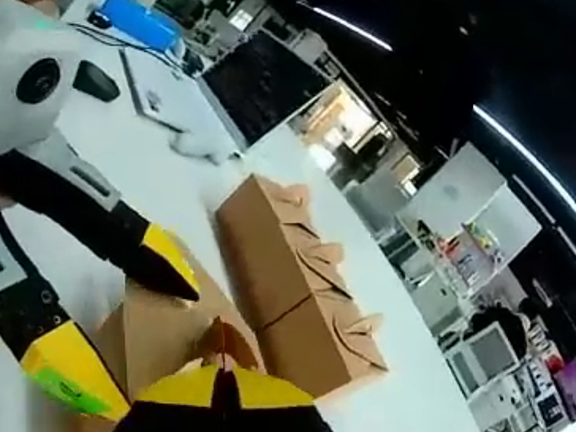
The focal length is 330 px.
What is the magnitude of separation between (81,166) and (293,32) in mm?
5767

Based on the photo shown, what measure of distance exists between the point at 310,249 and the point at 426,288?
2986 mm

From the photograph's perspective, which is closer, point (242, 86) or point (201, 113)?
point (201, 113)

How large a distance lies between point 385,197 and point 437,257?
0.918 m

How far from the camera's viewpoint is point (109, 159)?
1.169 feet

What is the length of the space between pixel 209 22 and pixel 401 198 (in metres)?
4.165

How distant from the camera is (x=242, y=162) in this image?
0.710 metres

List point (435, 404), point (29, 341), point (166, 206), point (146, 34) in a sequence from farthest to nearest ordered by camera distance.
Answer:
point (146, 34) → point (435, 404) → point (166, 206) → point (29, 341)

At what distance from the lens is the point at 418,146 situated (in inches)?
208.22

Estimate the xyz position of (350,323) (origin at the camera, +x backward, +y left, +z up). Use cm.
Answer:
(-32.9, -6.7, -11.0)

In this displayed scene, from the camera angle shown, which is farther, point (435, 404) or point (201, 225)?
point (435, 404)

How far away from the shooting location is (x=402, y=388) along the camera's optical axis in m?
0.547

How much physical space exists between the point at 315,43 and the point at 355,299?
210.48 inches

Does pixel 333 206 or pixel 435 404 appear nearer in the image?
pixel 435 404

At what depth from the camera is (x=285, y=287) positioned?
351mm

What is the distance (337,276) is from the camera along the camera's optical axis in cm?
40.2

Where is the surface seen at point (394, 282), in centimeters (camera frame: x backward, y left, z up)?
(-105.0, -35.8, -21.6)

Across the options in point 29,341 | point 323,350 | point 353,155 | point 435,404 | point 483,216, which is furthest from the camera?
point 353,155

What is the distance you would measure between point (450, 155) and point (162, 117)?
5702mm

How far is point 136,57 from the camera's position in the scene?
66.6 cm

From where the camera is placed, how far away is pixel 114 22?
786mm

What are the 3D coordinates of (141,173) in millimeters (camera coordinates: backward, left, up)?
(-388, 183, 54)

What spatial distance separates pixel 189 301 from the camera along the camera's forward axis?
0.180 meters
